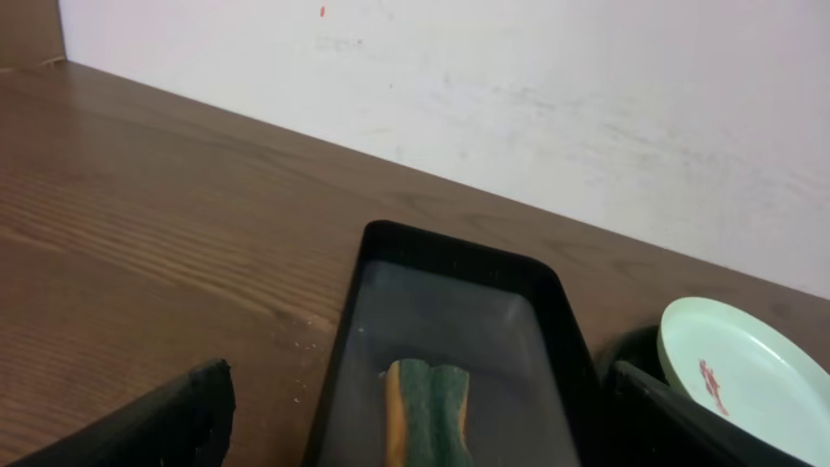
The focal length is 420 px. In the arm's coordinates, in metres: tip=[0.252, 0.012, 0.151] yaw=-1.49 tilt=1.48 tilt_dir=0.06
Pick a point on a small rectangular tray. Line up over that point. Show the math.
Small rectangular tray: at (457, 304)
Going straight down, the gripper lands: below the picture
Error right in the picture ≈ 0.085 m
Error up in the picture ≈ 0.234 m
Picture right, in the arm's axes = (cos(yaw), sin(yaw)) = (cos(-1.49), sin(-1.49)) = (0.081, -0.997)
Picture up, in the arm's axes = (-sin(yaw), cos(yaw)) = (0.997, 0.081)
Move = error right × picture right + error up × picture up = 0.085 × (0.081, -0.997) + 0.234 × (0.997, 0.081) = (0.240, -0.066) m
Target = tip + move = (0.252, 0.012) + (0.240, -0.066) = (0.492, -0.054) m
Distance to move = √(0.240² + (-0.066)²) = 0.249 m
Already lined up (within 0.02 m)? 0.249 ≥ 0.02, so no
